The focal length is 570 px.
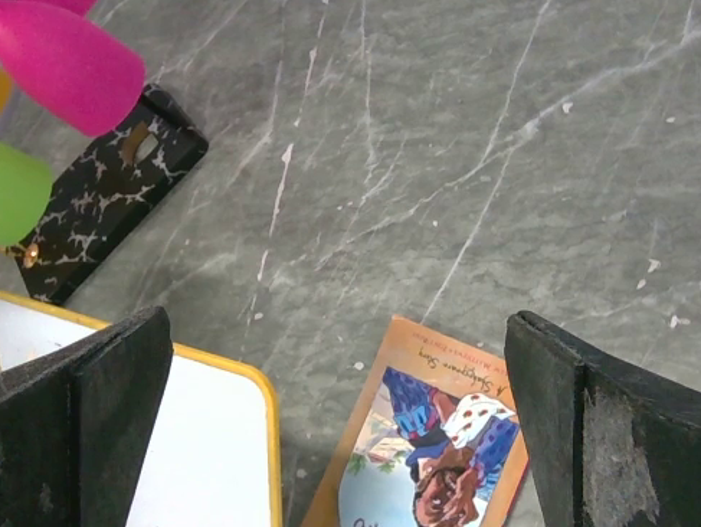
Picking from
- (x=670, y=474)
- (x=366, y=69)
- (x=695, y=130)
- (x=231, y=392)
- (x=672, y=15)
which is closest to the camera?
(x=670, y=474)

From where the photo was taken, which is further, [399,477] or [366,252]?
[366,252]

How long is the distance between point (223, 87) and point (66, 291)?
0.285 meters

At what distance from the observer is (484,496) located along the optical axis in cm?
37.7

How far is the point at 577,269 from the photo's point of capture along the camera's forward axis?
405 mm

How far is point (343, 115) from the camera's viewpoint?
0.547 m

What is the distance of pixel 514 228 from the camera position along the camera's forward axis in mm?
436

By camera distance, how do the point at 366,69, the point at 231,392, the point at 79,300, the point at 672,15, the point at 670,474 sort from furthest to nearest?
the point at 79,300 → the point at 366,69 → the point at 672,15 → the point at 231,392 → the point at 670,474

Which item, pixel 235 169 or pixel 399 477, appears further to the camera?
pixel 235 169

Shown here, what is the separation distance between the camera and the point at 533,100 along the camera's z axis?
0.465 metres

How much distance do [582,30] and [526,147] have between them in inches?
4.55

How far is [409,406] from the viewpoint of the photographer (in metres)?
0.415

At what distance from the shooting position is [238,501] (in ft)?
1.196

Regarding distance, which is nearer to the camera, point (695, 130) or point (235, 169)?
point (695, 130)

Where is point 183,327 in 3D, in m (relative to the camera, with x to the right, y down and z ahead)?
(-0.160, 0.061, 0.544)

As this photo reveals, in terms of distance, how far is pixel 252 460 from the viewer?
0.348 metres

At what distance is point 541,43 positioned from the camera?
1.571 feet

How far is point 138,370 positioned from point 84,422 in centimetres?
2.7

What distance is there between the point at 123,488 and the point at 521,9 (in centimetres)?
51.2

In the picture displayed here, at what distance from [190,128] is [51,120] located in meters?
0.288

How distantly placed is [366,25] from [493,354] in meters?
0.364

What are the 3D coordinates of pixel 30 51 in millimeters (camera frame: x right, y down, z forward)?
(-233, -155, 409)

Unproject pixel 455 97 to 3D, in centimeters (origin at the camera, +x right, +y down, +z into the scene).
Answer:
(9.4, -14.8, 50.0)
